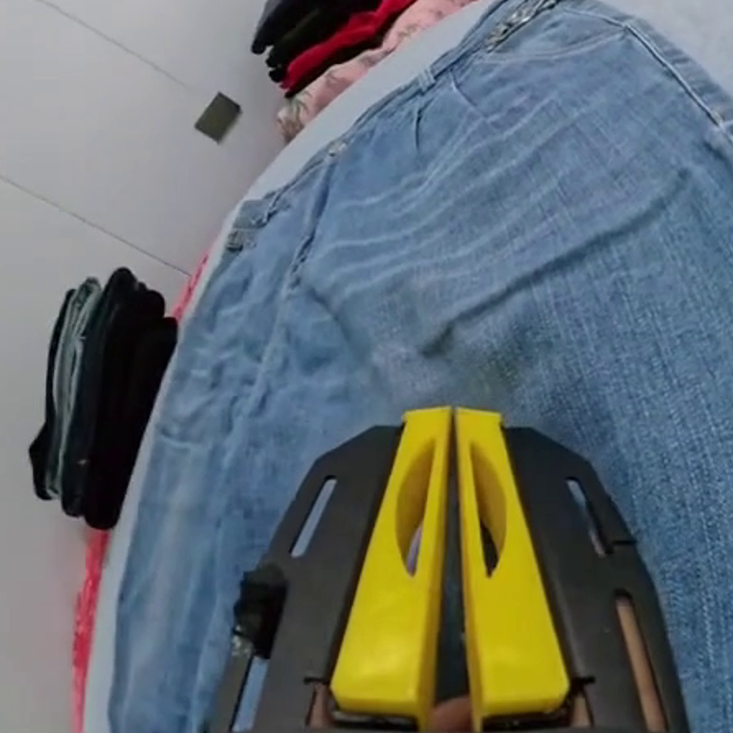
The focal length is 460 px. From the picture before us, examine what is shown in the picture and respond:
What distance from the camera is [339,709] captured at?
5.6 cm

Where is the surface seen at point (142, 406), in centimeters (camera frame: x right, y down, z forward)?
(-32.7, 4.8, 63.0)

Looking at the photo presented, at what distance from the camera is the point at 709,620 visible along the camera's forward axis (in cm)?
7.4

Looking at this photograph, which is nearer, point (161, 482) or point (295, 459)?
point (295, 459)

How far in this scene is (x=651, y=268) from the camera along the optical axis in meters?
0.13

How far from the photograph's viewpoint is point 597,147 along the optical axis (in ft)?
0.56

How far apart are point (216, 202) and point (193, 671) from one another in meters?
1.20

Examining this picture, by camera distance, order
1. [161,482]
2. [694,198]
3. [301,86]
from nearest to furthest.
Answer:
[694,198]
[161,482]
[301,86]

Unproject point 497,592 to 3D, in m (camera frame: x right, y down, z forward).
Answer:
(0.021, 0.037, 0.067)

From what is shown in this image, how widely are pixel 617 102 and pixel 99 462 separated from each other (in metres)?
0.68

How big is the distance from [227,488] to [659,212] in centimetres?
25.1

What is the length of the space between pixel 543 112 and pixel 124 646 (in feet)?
1.97

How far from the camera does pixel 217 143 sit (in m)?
1.26

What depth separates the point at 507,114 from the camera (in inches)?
9.53

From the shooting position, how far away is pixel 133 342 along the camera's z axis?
0.64 metres

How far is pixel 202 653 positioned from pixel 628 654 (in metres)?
0.29

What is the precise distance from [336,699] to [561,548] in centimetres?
4.7

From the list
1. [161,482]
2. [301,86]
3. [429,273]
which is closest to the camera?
[429,273]

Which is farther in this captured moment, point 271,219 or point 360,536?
point 271,219

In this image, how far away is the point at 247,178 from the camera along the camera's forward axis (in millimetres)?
1303

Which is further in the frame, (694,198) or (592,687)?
(694,198)

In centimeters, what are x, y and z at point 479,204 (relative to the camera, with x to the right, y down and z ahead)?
(5.3, -8.2, 21.7)

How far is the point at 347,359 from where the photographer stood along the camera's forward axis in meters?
0.24
